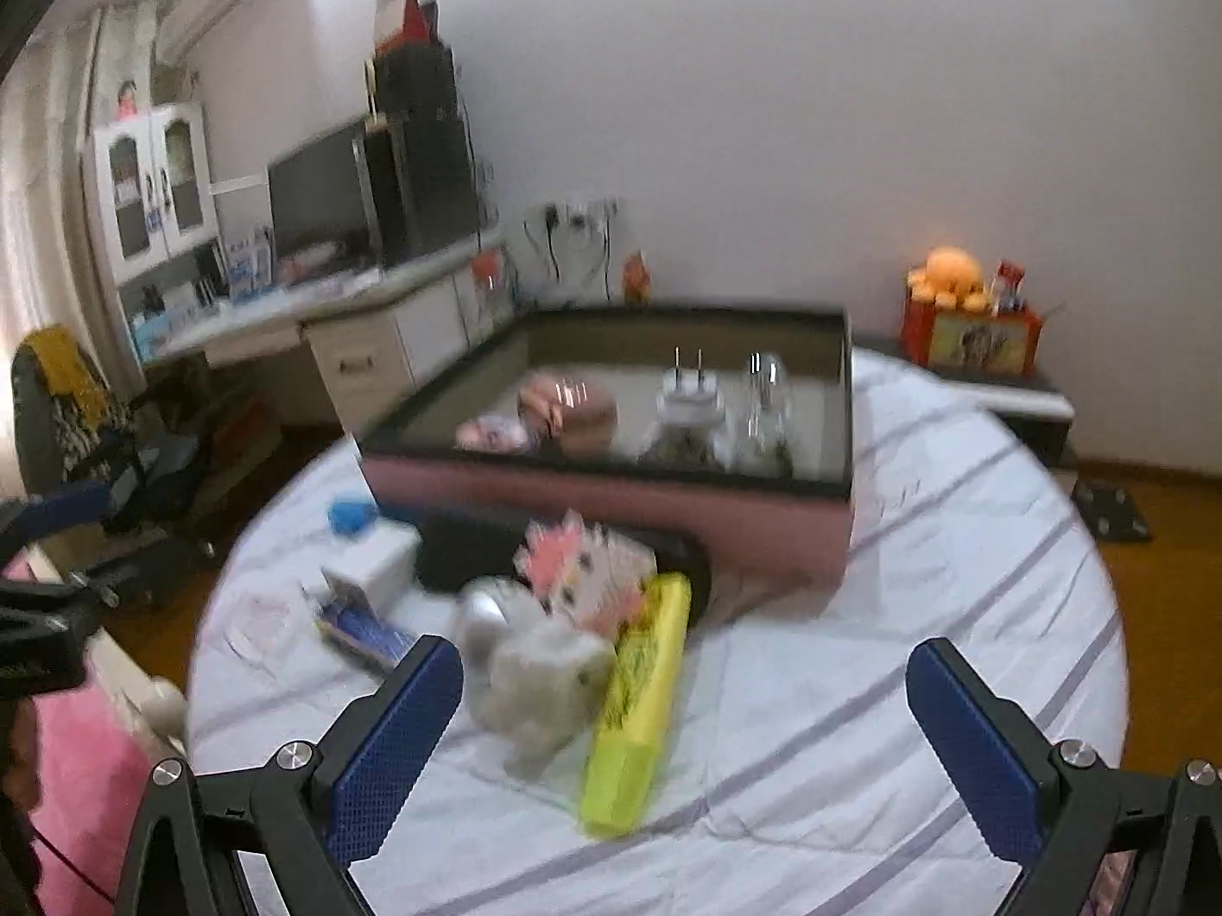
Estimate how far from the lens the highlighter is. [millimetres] Maybe 167 millimeters.
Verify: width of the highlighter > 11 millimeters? Yes
